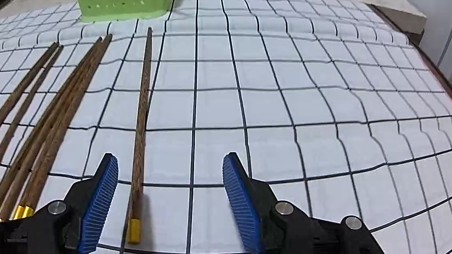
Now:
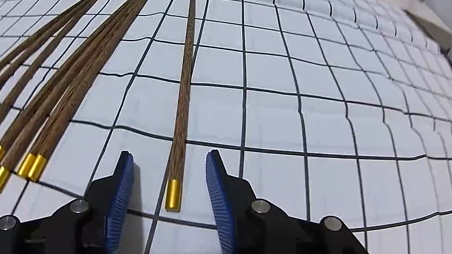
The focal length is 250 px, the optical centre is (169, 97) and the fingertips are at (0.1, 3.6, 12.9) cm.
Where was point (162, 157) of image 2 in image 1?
[124, 200]
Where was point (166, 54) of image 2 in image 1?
[124, 103]
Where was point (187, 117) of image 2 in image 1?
[143, 162]
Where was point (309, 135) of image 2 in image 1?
[254, 165]
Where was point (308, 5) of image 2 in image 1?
[263, 26]
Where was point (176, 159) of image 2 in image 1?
[134, 201]
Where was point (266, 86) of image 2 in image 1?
[216, 123]
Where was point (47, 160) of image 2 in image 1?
[34, 209]
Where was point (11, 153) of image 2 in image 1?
[4, 206]
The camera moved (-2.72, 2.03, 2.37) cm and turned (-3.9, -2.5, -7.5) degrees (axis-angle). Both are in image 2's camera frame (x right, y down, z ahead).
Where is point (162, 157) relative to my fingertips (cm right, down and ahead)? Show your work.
Match in image 1: (124, 200)
Lens distortion: too large to triangulate
Estimated depth ≈ 13.5 cm
Right of the camera = (x - centre x) × depth / focal length = (162 - 169) × 13.5 / 250 = -0.4 cm
Down from the camera = (y - centre y) × depth / focal length = (157 - 97) × 13.5 / 250 = 3.2 cm
From the fingertips = (right, down, depth) - fingertips = (-0.4, 3.2, 13.5) - (0.1, 3.6, 12.9) = (-0.5, -0.4, 0.6) cm
Between the fingers? maybe
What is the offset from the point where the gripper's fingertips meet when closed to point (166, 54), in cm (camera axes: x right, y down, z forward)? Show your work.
Match in image 1: (124, 103)
Lens distortion: small
Corrected for the turn = (124, 103) rotated by (3.9, 2.5, 7.5) degrees = (136, 81)
Parallax in x = 136 - 166 = -30 px
Pixels from centre = 136 - 169 = -33 px
Depth = (focal length × move right - pixels from centre × move ahead) / parallax = (250 × (-2.72) - (-33) × 2.37) / (-30) = (-680 - (-78.21)) / (-30) = -601.79 / (-30) = 20.1 cm
Right of the camera = (x - centre x) × depth / focal length = (166 - 169) × 20.1 / 250 = -0.2 cm
Down from the camera = (y - centre y) × depth / focal length = (54 - 97) × 20.1 / 250 = -3.5 cm
From the fingertips = (right, down, depth) - fingertips = (-0.2, -3.5, 20.1) - (0.1, 3.6, 12.9) = (-0.3, -7.1, 7.2) cm
Between the fingers? no
